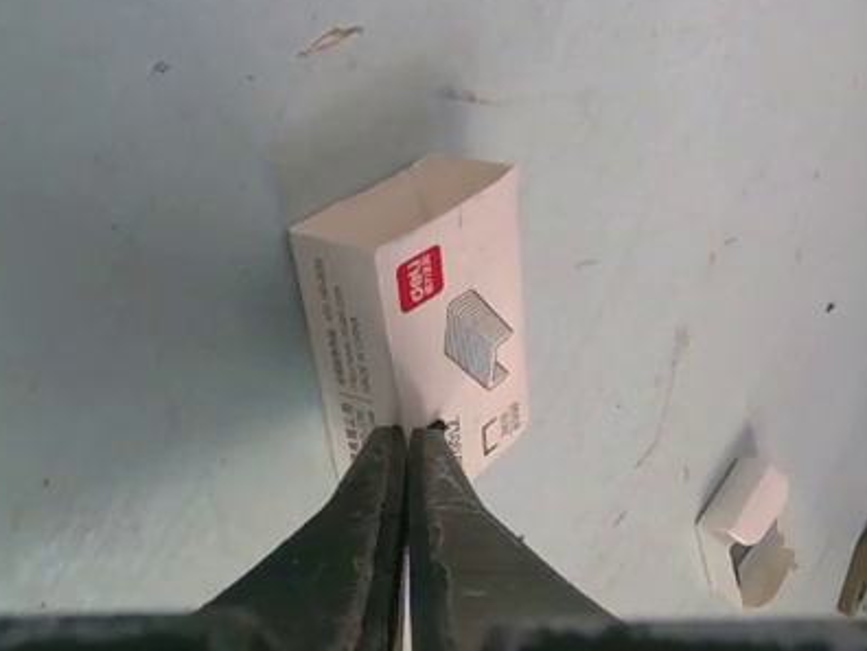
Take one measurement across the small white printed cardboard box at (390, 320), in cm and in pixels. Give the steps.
Real span: about 3.5 cm
Edge pixels: (310, 325), (522, 312)
Apparent span = sqrt((522 - 310)^2 + (325 - 312)^2) = 212 px
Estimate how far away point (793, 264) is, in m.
0.29
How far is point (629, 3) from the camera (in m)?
0.18
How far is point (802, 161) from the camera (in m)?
0.27
